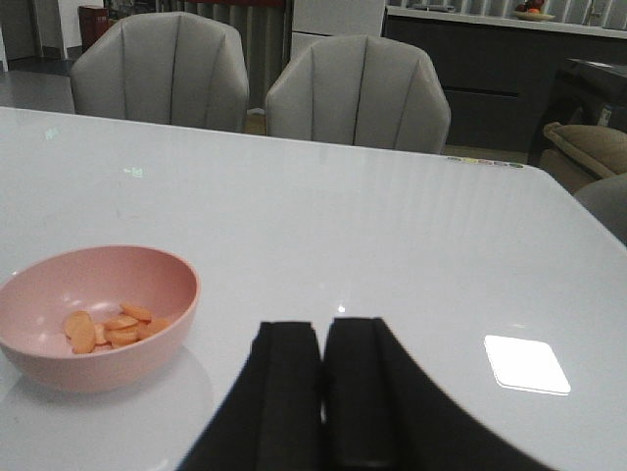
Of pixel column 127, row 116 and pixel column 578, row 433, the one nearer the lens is pixel column 578, row 433.
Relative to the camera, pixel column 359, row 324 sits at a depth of 11 cm.
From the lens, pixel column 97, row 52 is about 130 cm away.
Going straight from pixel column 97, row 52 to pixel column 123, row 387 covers 120 cm.
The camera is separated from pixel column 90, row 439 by 30 cm.
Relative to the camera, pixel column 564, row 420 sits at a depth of 35 cm.
